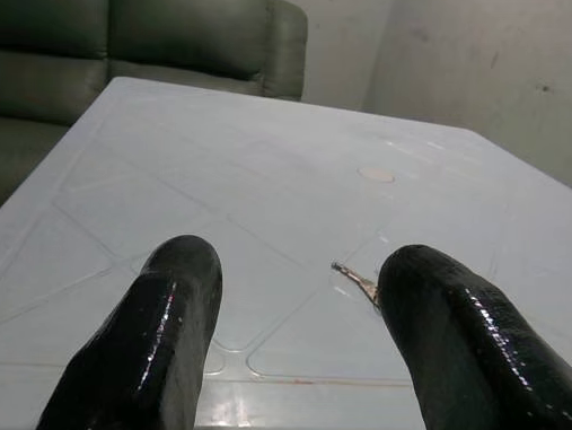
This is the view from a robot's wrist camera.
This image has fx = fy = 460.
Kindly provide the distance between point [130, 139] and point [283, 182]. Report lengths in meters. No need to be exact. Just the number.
0.20
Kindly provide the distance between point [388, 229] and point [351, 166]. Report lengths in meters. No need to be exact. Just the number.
0.20
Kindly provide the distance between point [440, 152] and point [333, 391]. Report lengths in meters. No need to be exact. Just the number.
0.64
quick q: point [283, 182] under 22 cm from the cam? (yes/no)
No.
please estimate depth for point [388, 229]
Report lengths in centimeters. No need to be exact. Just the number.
46
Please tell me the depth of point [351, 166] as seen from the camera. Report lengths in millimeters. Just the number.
638
